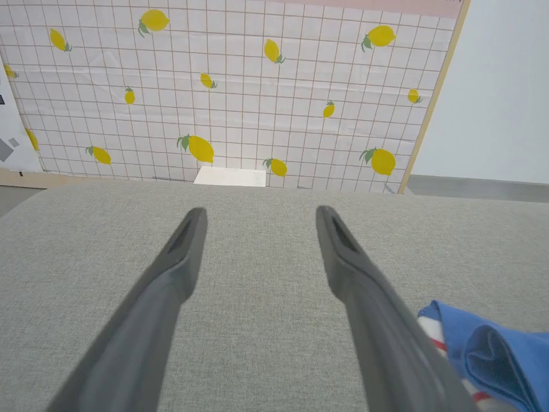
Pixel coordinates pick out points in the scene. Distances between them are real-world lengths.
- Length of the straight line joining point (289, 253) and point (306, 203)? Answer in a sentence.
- I'd say 4.3 inches.
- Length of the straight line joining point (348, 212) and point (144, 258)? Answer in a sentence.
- I'd say 9.9 inches.
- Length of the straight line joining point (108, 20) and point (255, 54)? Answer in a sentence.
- I'd say 15.5 inches.
